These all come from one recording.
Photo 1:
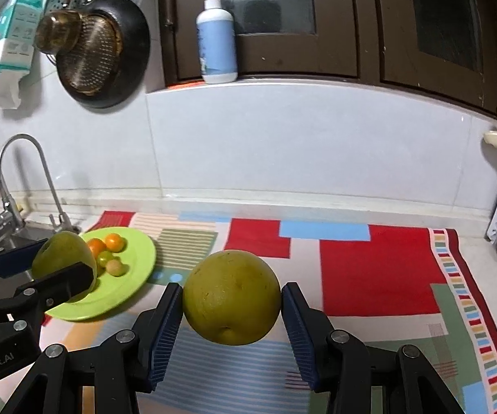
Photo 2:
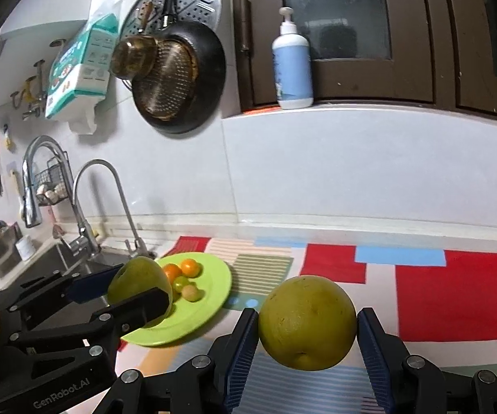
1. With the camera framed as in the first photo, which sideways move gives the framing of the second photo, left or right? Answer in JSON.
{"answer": "left"}
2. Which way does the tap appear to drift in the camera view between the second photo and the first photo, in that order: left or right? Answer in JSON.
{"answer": "left"}
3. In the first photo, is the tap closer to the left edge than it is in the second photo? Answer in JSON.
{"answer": "yes"}
